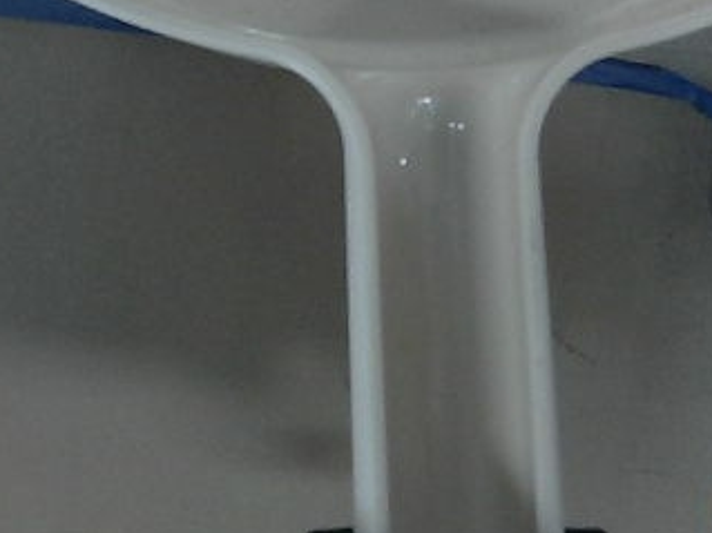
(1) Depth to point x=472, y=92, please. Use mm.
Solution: 174 millimetres
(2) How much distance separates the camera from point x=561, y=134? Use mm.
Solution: 246 millimetres
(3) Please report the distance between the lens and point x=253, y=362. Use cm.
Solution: 25.5 centimetres
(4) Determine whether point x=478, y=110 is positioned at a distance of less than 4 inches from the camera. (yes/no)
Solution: no
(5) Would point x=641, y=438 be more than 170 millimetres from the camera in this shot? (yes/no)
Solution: yes
